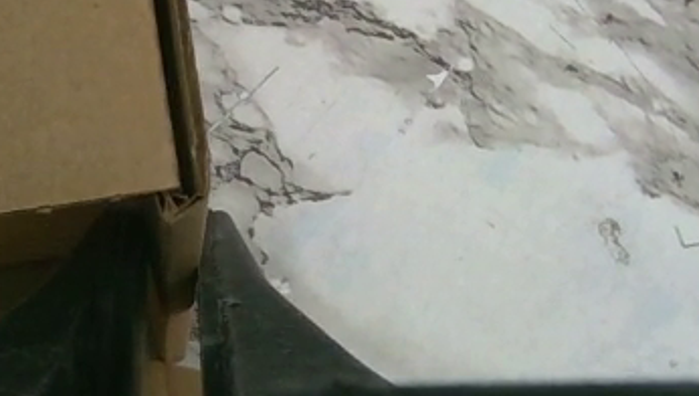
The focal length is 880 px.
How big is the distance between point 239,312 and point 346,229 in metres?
0.131

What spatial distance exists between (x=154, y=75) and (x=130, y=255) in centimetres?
3.9

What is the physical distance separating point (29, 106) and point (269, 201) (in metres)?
0.141

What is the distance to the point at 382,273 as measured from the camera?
22.6 centimetres

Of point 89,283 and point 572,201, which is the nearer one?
point 89,283

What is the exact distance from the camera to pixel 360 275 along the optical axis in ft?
0.736

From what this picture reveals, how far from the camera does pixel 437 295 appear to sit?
226 millimetres

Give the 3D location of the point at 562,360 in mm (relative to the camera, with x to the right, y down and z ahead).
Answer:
(50, 39, 227)

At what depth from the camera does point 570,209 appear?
242 mm

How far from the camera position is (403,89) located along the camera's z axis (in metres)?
0.245

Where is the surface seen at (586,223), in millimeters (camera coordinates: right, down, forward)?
(60, 6, 242)

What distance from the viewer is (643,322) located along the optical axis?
235mm

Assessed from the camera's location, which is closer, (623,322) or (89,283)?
(89,283)

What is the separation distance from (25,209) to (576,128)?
0.629 ft

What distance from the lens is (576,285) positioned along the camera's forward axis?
0.235 m

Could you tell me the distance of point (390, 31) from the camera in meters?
0.251

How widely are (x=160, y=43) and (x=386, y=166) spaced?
14.5 centimetres

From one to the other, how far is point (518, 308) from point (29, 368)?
0.544ft

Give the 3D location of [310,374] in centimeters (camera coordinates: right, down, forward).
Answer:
(-0.4, 1.6, 8.1)

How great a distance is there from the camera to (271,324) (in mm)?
95
